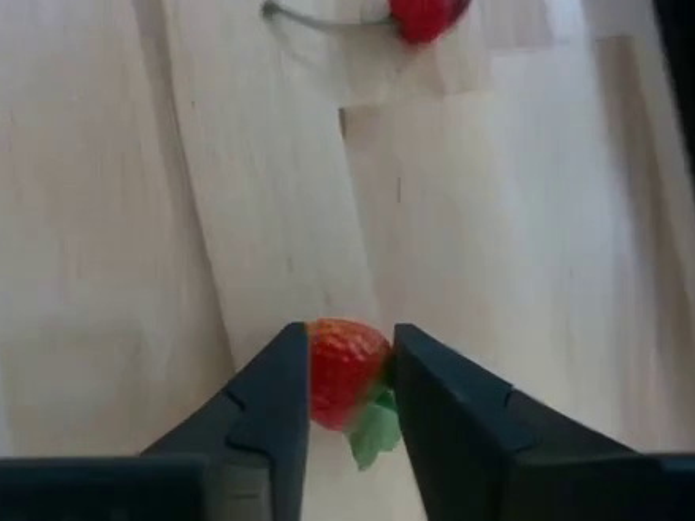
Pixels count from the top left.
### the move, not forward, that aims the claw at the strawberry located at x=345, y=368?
Left 0.4 cm, then down 0.4 cm.

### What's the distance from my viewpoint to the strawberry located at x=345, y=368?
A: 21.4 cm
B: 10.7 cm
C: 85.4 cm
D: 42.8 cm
B

